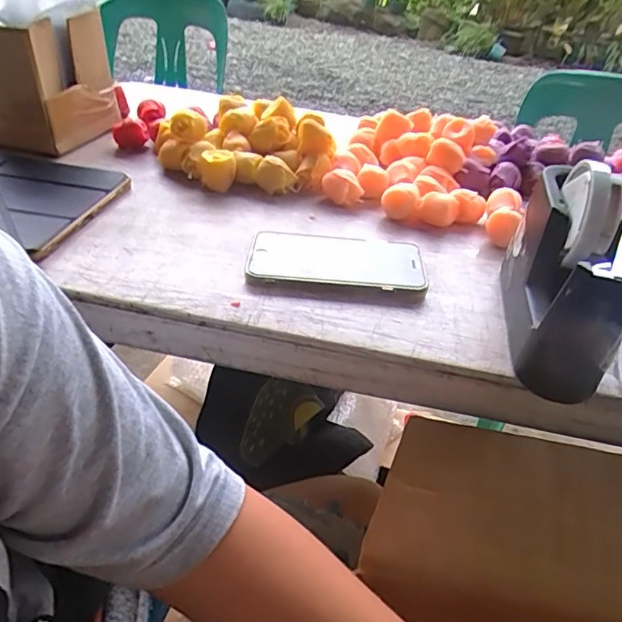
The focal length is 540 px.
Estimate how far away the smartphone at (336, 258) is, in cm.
49.1
